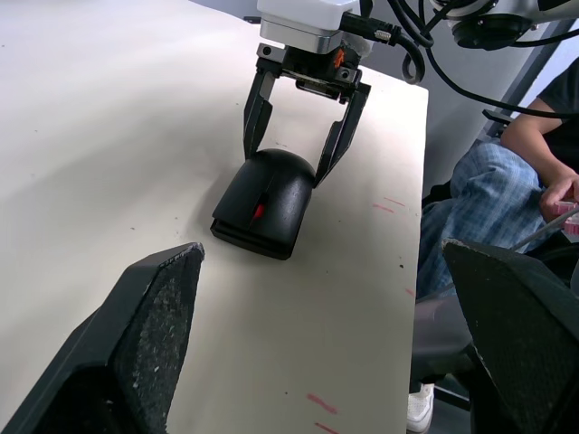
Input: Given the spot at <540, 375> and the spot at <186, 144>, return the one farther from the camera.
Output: spot at <186, 144>
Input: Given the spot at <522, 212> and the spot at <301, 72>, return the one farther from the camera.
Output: spot at <522, 212>
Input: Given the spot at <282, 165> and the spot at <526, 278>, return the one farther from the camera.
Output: spot at <282, 165>
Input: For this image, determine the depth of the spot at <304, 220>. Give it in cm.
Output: 28.6
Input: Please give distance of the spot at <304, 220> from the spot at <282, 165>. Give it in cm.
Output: 4.7
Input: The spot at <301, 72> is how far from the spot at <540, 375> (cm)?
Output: 23.0
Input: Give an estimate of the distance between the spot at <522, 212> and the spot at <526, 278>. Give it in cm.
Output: 88.9
